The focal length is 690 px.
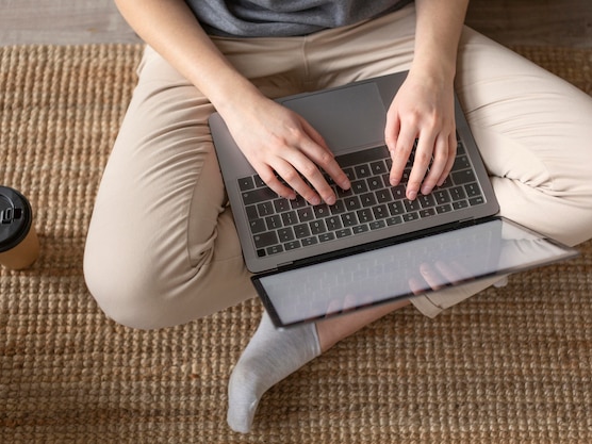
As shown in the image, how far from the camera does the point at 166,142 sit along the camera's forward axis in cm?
88

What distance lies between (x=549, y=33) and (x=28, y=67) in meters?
0.97

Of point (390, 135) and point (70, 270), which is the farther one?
point (70, 270)

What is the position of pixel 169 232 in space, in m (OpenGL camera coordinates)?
(-0.16, -0.01, -0.85)

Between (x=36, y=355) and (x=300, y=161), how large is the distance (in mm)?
553

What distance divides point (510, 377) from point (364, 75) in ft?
1.74

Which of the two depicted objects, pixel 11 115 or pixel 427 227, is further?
pixel 11 115

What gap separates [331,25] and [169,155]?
285mm

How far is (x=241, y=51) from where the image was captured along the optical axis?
96 cm

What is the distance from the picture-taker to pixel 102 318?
43.4 inches

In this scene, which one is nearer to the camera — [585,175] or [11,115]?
[585,175]

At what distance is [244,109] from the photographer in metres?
0.87

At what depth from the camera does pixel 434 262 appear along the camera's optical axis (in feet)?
2.57

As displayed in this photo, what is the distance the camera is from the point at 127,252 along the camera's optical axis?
0.85 m

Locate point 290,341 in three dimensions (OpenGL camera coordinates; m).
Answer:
(-0.01, -0.18, -1.03)

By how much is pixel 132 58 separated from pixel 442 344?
29.3 inches

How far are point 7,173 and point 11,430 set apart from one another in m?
0.42

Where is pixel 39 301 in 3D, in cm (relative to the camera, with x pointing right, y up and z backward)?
(-41, -13, -111)

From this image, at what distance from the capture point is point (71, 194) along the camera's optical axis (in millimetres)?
1167

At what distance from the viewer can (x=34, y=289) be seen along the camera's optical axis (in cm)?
111

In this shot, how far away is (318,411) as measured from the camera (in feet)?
3.52
